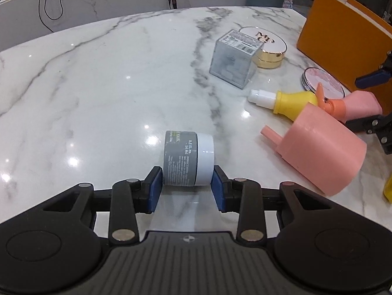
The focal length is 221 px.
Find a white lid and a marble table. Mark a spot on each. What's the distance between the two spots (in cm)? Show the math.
White lid: at (205, 160), depth ≈ 14.0 cm
Marble table: at (99, 87), depth ≈ 23.0 cm
Gap in the image plane ≈ 12.7 cm
Depth gap = 23.0 - 14.0 = 9.0 cm
Straight-line distance = sqrt(gap in the image plane^2 + depth gap^2) = sqrt(12.7^2 + 9.0^2) = 15.6 cm
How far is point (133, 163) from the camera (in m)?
0.177
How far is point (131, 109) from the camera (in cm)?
21.4
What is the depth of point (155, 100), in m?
0.225
